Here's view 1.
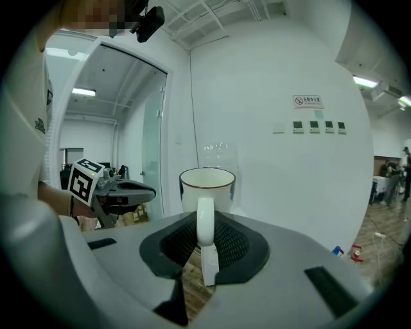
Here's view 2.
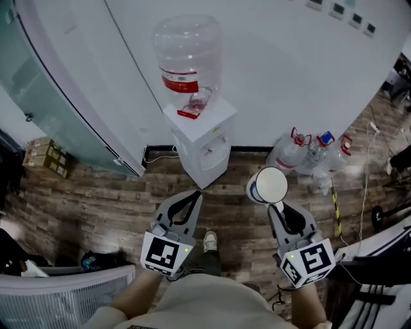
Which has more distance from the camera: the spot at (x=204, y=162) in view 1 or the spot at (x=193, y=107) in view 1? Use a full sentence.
When the spot at (x=193, y=107) in view 1 and the spot at (x=204, y=162) in view 1 are compared by camera distance, the farther is the spot at (x=193, y=107) in view 1.
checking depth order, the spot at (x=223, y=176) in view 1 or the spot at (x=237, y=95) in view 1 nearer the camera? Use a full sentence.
Of the spot at (x=223, y=176) in view 1 and the spot at (x=237, y=95) in view 1, the lower depth value goes to the spot at (x=223, y=176) in view 1.
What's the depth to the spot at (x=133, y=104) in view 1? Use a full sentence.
Seen from the camera, the spot at (x=133, y=104) in view 1 lies at a depth of 95.9in.
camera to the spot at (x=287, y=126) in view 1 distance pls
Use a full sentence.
The range from the camera to the spot at (x=287, y=126) in view 1 is 22.7in.
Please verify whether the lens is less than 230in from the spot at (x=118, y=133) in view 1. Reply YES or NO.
YES.
